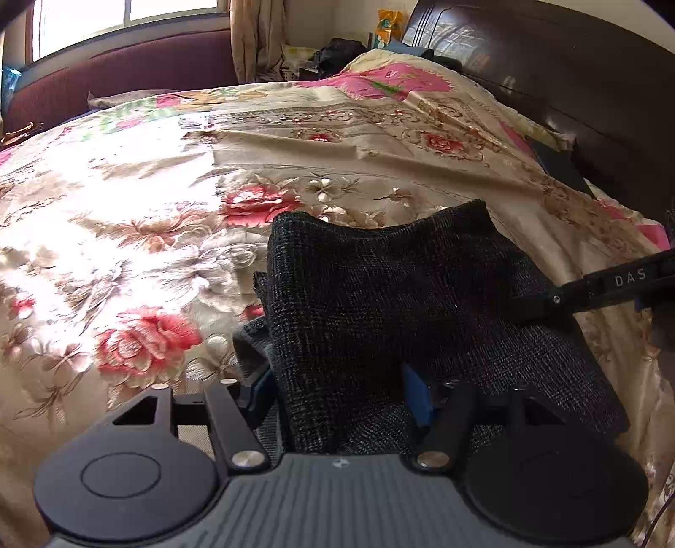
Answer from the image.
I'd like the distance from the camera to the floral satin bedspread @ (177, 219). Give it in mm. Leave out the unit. 293
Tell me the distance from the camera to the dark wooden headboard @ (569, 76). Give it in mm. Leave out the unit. 609
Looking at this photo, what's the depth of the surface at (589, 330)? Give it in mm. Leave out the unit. 249
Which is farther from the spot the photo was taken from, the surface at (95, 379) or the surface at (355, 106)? surface at (355, 106)
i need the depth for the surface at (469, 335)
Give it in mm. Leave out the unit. 169
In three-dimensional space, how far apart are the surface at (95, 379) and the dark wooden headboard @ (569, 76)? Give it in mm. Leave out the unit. 1242
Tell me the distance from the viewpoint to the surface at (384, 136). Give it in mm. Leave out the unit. 576
